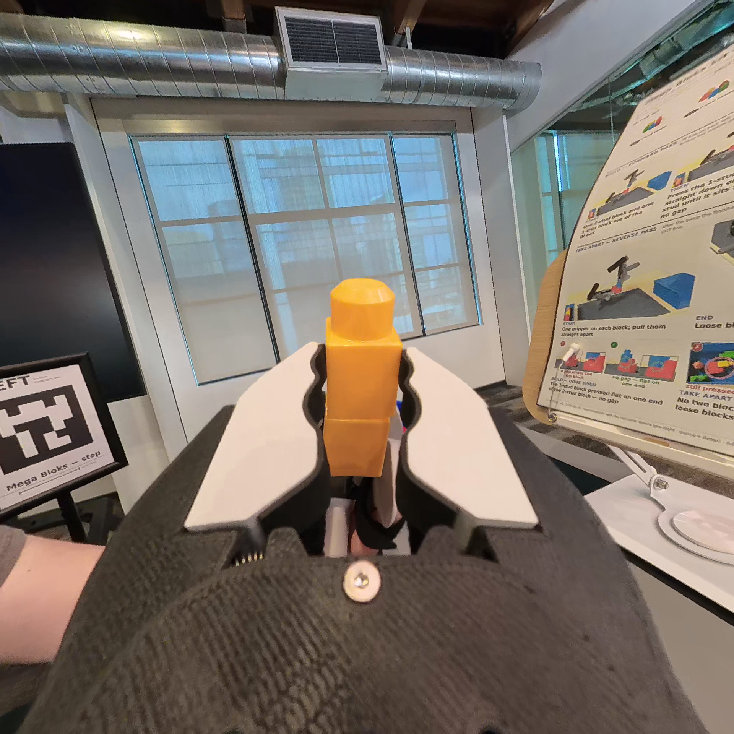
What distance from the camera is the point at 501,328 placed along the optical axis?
351.0cm

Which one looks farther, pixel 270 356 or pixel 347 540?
pixel 270 356

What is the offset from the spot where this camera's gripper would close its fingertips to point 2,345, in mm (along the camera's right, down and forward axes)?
(-1307, -72, 960)

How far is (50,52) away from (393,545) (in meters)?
2.910

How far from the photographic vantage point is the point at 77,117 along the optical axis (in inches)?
80.90

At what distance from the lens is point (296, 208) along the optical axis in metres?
2.871

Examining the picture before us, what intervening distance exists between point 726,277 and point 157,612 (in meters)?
0.408

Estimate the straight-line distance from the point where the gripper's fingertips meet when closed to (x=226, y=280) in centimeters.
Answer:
296.7

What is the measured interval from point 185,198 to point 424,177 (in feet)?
7.514

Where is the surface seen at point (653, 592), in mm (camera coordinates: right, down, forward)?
(269, 212, 289)

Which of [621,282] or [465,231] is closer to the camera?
[621,282]

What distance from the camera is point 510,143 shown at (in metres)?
3.004

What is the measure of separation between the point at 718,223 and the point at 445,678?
40.6 centimetres

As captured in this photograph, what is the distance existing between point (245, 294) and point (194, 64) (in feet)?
4.915

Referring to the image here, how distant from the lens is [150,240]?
247.6cm

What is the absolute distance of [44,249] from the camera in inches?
44.04

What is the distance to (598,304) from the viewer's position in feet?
1.169

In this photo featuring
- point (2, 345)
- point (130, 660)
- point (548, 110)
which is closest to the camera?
point (130, 660)

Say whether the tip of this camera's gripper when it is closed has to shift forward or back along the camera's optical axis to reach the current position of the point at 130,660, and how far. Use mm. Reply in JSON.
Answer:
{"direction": "back", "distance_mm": 103}

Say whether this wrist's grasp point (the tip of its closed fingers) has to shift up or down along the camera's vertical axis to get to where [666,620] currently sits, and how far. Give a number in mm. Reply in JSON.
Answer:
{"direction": "down", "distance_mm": 224}

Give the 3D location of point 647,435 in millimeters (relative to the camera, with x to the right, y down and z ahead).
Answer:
(267, 65, 293)

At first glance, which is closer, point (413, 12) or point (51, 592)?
point (51, 592)

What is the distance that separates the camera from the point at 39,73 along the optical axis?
1.707 meters

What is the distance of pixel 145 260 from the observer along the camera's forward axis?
247.6cm

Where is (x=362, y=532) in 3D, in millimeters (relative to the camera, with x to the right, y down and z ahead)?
(-3, 110, 205)

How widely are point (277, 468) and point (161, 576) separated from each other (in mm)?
28

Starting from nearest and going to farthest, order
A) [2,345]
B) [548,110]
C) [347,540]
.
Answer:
[347,540]
[2,345]
[548,110]
